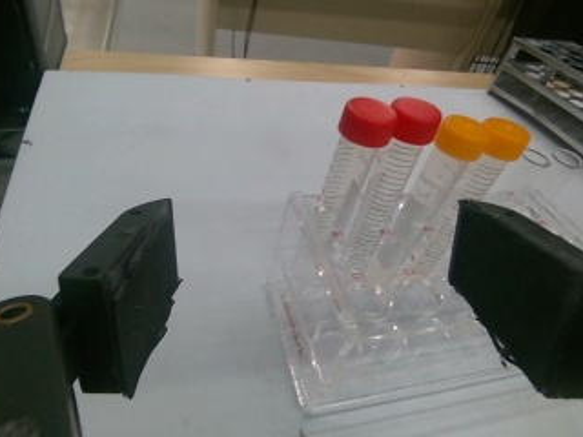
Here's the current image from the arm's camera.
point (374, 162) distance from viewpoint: 0.171 metres
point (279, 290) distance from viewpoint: 0.238 metres
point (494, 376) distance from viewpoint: 0.227 metres
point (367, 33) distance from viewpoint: 1.646 metres
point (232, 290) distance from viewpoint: 0.232 metres
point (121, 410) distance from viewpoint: 0.172 metres
